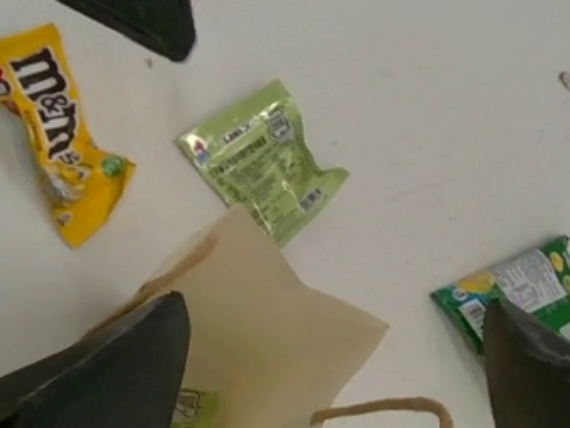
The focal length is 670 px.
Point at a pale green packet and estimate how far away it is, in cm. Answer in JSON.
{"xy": [250, 150], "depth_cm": 49.0}
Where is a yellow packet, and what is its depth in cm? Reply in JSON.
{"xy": [19, 70], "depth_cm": 40.6}
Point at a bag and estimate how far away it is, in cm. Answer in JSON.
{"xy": [277, 345], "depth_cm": 26.0}
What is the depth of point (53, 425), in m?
0.09
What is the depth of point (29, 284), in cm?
40.4
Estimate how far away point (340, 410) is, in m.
0.47
